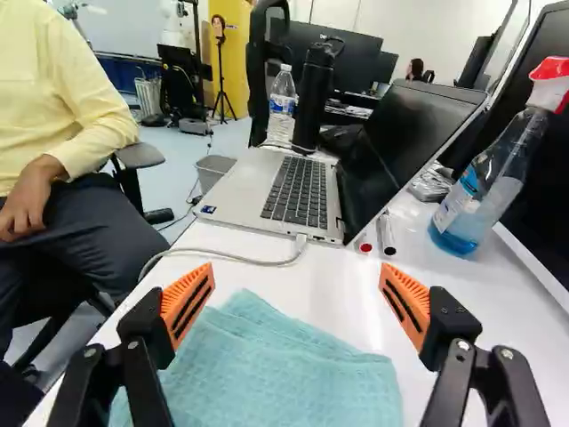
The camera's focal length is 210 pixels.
Prompt: how about the open laptop at (299,191), is it farther than 700 millimetres from the camera
Yes or no?
Response: no

Prompt: Please tell me the depth of the pale blue-green cloth at (275,369) as seen from the camera. Answer in mm. Write numbers in words.
Response: one hundred fifty-nine millimetres

Prompt: How far is pixel (196,94) to the marker at (387,233) (mm)? Write numbers in words.
Response: three thousand four hundred twelve millimetres

Prompt: Find the depth of the marker at (387,233). Answer in mm. Write numbers in words.
Response: three hundred thirty-two millimetres

Prompt: What is the true 3D distance from the open laptop at (299,191) to the pale blue-green cloth at (275,369) (mm)? Write numbers in words.
Response: two hundred ninety-eight millimetres

Prompt: What's the distance from my viewpoint to the white table at (333,290) (mm)? Write numbers in words.
Response: two hundred forty-six millimetres

Prompt: Let me know whether pixel (68,347) is farther from the camera than 500 millimetres. Yes or no?
Response: yes

